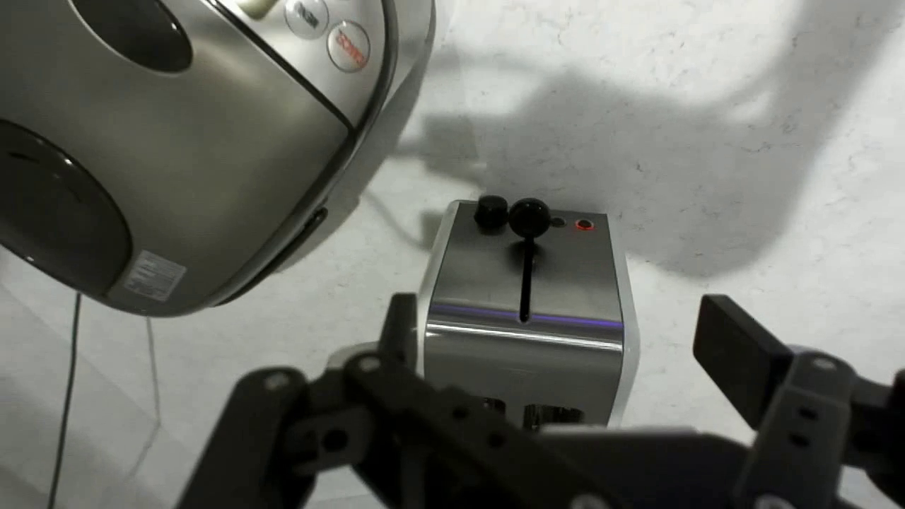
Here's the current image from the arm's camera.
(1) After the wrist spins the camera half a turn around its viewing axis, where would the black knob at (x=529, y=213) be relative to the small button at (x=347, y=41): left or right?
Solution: left
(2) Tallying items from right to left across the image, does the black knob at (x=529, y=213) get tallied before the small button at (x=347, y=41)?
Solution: yes
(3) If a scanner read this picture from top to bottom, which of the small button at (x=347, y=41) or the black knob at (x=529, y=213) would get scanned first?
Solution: the small button
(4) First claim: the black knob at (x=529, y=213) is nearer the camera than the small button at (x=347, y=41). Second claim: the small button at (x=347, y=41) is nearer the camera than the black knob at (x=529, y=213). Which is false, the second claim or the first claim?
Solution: the first claim
